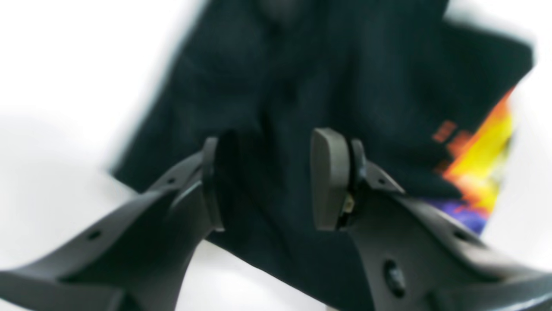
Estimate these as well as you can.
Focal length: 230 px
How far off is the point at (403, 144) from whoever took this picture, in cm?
roughly 15.6 centimeters
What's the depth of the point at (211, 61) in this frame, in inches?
roughly 5.9 inches
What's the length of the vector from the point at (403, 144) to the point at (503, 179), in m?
roughly 0.107 meters
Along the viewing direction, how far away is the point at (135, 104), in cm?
roughly 16.4 centimeters
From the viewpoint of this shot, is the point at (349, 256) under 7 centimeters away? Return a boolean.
false
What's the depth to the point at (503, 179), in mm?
roughly 187 millimeters
